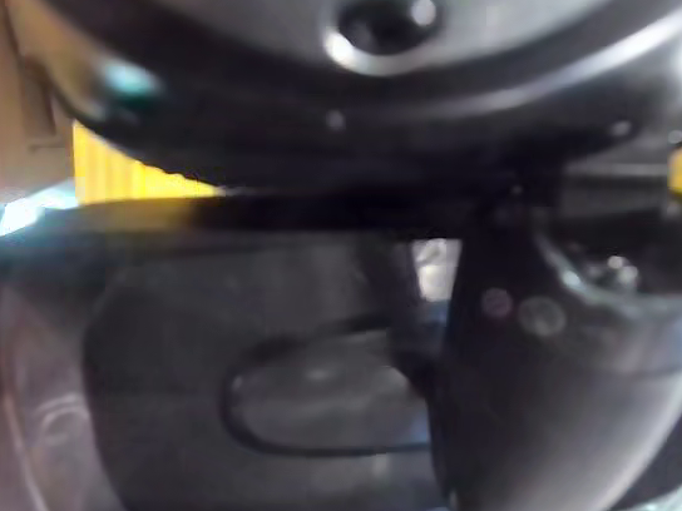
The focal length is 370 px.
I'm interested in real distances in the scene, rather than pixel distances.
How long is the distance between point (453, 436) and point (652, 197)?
43mm

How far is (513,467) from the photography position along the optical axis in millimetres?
53

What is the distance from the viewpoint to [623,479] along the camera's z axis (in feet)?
0.16

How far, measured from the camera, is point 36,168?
10.1 centimetres

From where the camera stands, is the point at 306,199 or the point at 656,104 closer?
the point at 656,104

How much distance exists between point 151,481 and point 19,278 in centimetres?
3.4

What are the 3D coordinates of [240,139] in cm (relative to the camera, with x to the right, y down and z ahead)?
(-1.4, -1.6, 5.4)

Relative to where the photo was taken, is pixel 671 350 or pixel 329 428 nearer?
pixel 671 350

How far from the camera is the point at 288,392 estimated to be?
0.195ft

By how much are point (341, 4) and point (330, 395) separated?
0.180 ft

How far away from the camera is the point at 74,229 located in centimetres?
5.3

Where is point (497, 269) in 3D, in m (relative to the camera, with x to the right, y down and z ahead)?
(0.021, 0.002, 0.049)

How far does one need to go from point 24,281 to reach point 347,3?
5.4 centimetres

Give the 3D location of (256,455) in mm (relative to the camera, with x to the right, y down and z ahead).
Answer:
(-14, 32, 58)

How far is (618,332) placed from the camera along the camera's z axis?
0.04 meters

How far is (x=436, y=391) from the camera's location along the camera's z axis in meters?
0.06

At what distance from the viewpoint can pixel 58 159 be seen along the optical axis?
10.5 centimetres

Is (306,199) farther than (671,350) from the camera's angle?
Yes

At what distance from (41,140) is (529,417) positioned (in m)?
0.12

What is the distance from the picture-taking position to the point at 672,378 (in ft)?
0.13
